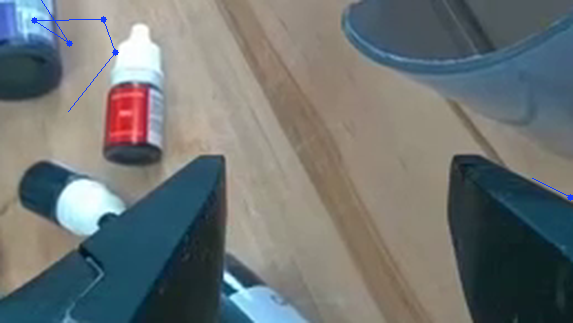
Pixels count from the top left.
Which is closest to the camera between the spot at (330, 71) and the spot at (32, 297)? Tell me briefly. Looks like the spot at (32, 297).
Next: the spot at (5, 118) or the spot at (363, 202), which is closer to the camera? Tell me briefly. The spot at (363, 202) is nearer.
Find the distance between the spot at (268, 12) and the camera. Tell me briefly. Looks like 232 mm.
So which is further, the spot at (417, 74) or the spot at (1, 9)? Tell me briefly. The spot at (1, 9) is more distant.
